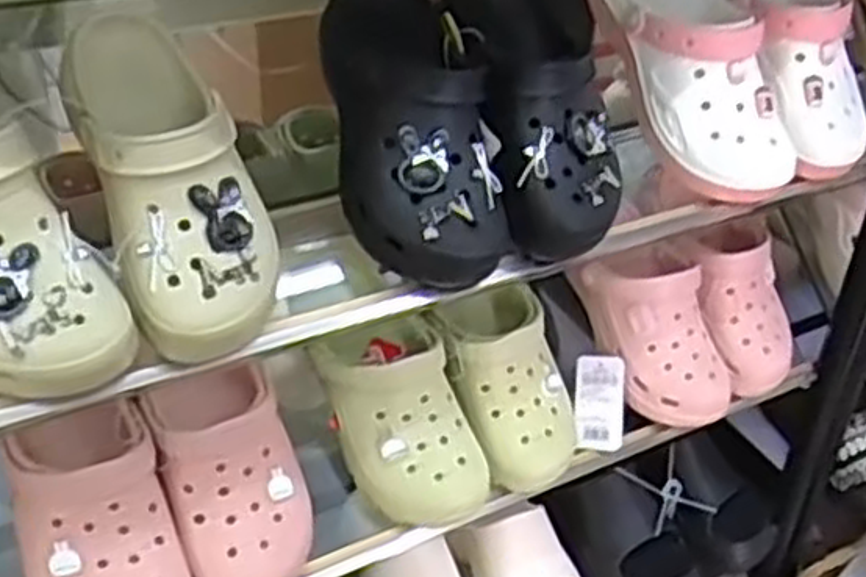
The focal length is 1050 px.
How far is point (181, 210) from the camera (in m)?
0.620
